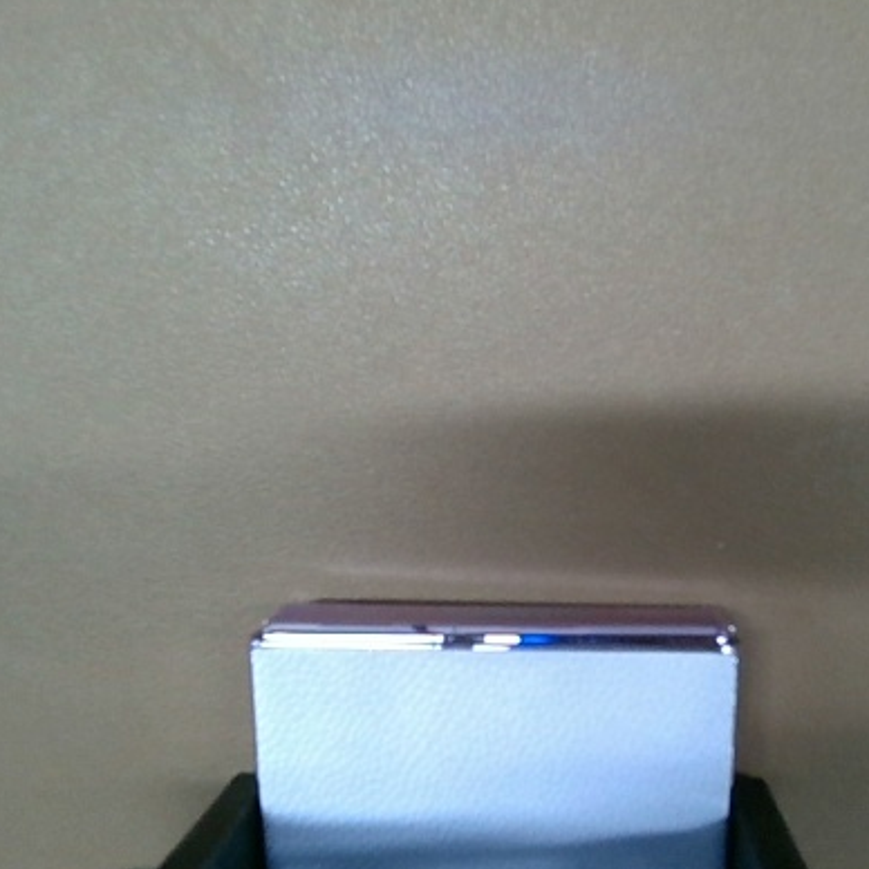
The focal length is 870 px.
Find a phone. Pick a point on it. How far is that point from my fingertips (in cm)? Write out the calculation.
Where the fingertips would meet: at (508, 809), depth ≈ 16.4 cm
Phone: at (493, 780), depth ≈ 13.1 cm
Forward = object depth - fingertip depth = 13.1 - 16.4 = -3.3 cm
Right of the fingertips ≈ 0.0 cm
Down from the fingertips ≈ -1.6 cm
Distance = √(forward² + right² + down²) = √((-3.3)² + 0.0² + (-1.6)²) = 3.7 cm
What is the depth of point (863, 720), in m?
0.145
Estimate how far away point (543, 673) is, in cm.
12.8
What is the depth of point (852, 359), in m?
0.135
